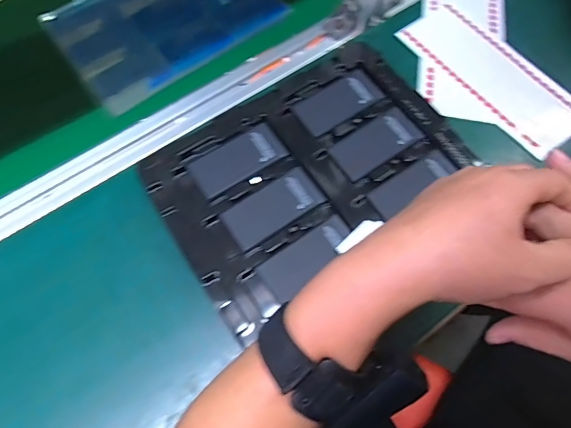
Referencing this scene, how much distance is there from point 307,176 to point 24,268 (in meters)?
0.286

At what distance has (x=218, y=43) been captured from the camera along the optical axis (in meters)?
0.486

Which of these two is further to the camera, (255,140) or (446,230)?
(255,140)

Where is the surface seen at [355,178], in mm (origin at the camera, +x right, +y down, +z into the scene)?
(65, -33, 397)

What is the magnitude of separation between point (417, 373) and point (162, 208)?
24.7 cm

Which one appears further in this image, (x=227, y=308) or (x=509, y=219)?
(x=227, y=308)

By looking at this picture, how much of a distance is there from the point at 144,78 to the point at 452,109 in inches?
14.03

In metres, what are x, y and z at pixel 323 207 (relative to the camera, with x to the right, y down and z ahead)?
(0.034, -0.006, 0.383)

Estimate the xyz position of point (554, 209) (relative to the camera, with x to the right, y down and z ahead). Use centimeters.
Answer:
(16.2, -0.3, 25.6)

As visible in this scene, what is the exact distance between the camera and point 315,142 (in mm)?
404

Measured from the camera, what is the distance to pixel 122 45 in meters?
0.480

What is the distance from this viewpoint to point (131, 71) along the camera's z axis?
1.555 feet

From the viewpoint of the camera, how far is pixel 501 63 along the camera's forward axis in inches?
19.74

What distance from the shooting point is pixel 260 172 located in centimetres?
39.5

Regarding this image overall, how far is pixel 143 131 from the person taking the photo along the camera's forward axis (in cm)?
44.1

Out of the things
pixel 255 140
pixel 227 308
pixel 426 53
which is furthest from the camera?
pixel 426 53

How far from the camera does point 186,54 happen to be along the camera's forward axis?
485mm

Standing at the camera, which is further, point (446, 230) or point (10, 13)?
point (10, 13)

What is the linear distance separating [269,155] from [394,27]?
232 millimetres

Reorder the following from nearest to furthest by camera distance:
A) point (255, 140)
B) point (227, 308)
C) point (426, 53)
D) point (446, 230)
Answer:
point (446, 230) < point (227, 308) < point (255, 140) < point (426, 53)

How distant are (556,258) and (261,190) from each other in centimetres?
23.8

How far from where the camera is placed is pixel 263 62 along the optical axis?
1.551ft

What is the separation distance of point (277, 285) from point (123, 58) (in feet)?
1.045
